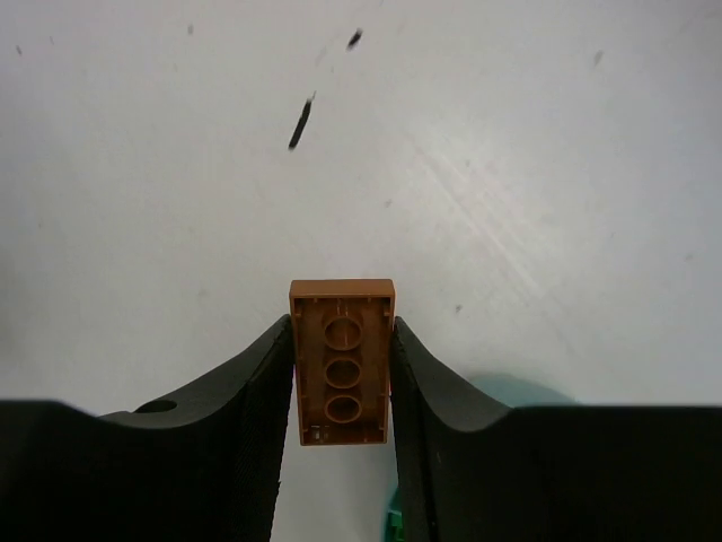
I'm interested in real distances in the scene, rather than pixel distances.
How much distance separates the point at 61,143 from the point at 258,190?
6.53 inches

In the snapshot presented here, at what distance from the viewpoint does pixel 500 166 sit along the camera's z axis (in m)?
0.312

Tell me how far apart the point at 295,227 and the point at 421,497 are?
0.271m

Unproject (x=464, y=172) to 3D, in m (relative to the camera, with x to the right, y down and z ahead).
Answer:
(0.073, -0.075, 0.314)

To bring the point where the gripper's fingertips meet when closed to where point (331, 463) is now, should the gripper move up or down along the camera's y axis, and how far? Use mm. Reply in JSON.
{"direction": "down", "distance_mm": 118}

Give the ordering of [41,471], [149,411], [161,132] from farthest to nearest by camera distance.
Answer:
[161,132]
[149,411]
[41,471]

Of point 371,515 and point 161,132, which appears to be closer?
point 371,515

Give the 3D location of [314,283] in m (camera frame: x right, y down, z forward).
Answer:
(-0.015, 0.002, 0.138)

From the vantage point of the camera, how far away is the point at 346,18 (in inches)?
12.75

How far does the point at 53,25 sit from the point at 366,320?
385 millimetres

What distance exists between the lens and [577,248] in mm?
306

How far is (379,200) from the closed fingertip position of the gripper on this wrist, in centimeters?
18.6

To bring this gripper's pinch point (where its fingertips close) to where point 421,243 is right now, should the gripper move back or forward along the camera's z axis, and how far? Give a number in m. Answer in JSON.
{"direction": "forward", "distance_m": 0.167}

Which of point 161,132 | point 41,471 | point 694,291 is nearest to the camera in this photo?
point 41,471

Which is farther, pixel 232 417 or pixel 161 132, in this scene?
pixel 161 132

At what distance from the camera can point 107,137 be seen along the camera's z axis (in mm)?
340

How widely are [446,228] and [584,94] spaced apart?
0.135 m

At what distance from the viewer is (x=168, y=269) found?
0.334 m

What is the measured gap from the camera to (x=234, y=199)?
0.330m

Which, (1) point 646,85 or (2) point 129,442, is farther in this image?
(1) point 646,85

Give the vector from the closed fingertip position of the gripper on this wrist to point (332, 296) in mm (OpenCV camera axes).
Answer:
(-2, -11, -17)

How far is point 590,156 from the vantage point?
306mm

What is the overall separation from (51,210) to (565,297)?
394 mm

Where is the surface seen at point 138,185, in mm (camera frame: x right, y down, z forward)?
(-171, -71, 337)

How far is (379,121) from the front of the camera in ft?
1.051

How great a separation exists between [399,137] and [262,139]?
10.2 centimetres

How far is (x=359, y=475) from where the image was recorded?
12.48 inches
